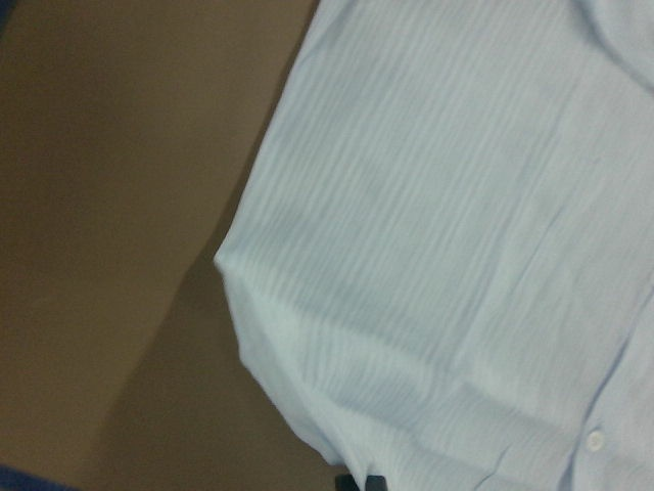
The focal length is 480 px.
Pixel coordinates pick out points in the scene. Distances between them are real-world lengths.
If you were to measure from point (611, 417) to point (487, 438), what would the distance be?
3.43 inches

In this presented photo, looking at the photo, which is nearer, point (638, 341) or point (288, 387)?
point (288, 387)

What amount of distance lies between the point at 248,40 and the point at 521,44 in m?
0.148

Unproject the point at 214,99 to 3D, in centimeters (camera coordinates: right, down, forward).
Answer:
(-5.2, -6.8, 21.9)

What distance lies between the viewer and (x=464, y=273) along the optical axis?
257mm

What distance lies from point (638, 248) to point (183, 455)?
0.284m

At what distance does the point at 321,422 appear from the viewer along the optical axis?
194mm

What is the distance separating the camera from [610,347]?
0.289 meters

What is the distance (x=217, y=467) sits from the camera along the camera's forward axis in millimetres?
233

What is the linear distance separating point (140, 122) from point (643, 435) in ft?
1.126

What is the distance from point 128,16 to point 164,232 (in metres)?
0.095

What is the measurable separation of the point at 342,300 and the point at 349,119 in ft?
0.295

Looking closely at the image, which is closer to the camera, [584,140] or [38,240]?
[38,240]

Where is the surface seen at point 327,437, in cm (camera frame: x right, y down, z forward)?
(0.0, 7.5, 18.8)

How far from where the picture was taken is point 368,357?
24.1 cm

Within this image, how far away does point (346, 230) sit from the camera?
0.236m

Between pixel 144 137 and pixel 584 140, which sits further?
pixel 584 140

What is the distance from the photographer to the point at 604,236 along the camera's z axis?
0.925ft

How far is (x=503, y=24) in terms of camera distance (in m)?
0.254

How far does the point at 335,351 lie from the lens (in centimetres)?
23.4

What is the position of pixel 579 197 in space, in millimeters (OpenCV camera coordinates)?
(147, -29, 276)
